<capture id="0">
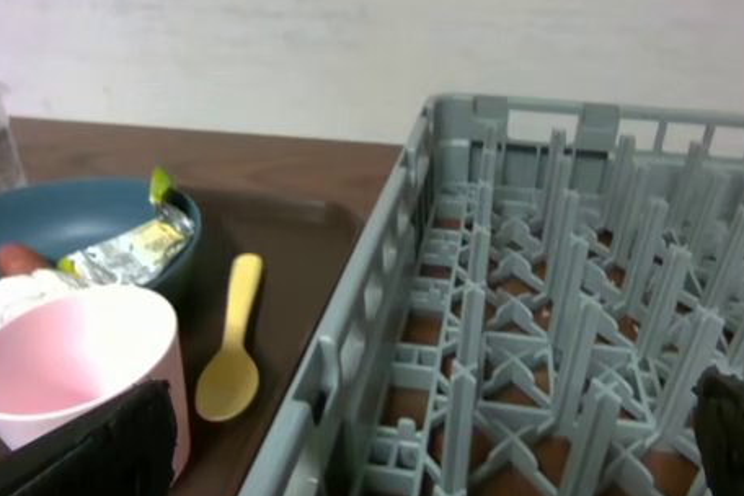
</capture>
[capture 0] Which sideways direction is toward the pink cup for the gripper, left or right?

Left.

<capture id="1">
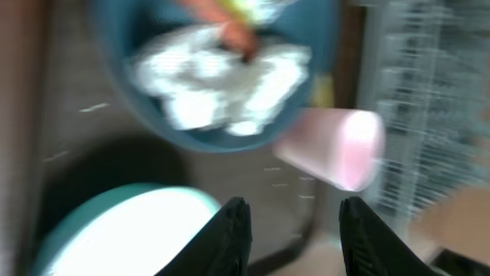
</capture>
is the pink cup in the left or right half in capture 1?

Right.

